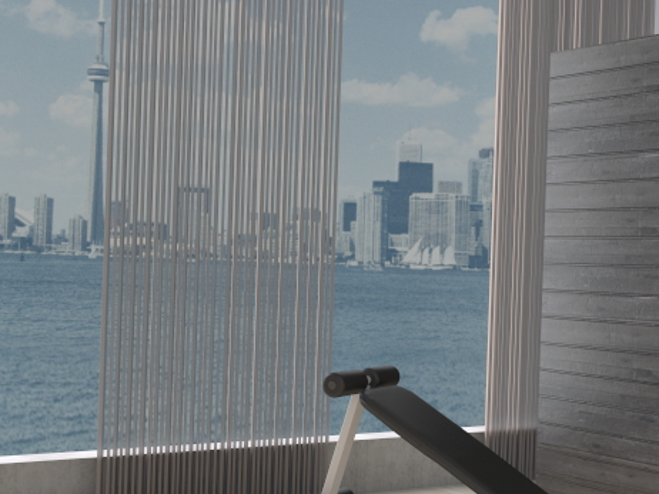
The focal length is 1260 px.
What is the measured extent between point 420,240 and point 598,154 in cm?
2958

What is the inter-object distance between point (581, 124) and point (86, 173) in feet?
99.4

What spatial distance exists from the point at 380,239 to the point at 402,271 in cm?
111

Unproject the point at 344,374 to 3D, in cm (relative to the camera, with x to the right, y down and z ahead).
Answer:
(5, 42, 415)

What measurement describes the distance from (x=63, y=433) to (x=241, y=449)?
30367 millimetres

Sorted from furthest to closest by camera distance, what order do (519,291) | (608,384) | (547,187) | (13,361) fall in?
(13,361) > (519,291) > (547,187) > (608,384)

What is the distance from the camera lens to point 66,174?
35.1 meters

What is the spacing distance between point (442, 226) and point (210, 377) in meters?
29.9

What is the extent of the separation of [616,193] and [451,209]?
29757 mm

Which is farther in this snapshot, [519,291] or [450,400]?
[450,400]

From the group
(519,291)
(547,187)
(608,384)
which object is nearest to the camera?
(608,384)

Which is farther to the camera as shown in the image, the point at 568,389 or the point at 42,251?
the point at 42,251

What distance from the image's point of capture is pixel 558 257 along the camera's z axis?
5.88 meters

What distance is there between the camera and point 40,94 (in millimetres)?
35110

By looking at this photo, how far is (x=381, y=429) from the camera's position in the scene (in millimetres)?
35139

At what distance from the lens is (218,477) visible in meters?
5.70

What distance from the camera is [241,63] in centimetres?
566

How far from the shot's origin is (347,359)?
3514cm

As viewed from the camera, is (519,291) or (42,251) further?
(42,251)

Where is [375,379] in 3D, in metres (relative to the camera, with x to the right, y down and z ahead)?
(0.16, 0.45, 4.33)

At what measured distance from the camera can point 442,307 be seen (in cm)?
3519

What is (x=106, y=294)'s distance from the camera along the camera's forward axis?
17.6ft

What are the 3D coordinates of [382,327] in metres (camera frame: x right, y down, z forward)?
(1.49, 2.24, 35.15)
